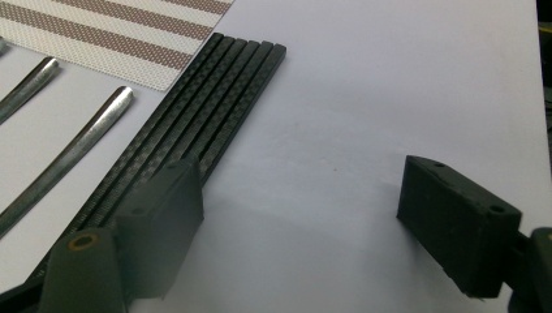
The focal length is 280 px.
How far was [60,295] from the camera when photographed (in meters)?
0.046

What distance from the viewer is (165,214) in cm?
6.8

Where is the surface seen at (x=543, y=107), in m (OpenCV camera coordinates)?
(0.125, -0.023, 0.131)

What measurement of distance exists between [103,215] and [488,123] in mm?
163

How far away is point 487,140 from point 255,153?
3.95 inches

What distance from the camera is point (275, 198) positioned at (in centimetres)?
10.8

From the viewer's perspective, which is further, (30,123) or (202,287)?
(30,123)

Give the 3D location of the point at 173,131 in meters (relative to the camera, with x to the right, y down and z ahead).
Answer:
(-0.042, -0.011, 0.117)

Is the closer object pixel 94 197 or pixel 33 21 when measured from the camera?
pixel 94 197

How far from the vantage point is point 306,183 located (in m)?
0.111

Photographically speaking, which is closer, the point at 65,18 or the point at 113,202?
the point at 113,202

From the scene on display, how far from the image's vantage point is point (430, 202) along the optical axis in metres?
0.077

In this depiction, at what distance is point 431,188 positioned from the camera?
0.077 metres

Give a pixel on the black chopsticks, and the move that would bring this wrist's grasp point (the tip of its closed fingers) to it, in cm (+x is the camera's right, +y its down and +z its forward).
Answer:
(215, 98), offset (-3.5, -3.4, 1.3)

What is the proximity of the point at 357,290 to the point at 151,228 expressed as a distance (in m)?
0.069

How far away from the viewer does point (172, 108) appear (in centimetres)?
12.3

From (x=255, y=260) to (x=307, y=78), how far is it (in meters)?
0.086

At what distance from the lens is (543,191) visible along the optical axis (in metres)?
0.110
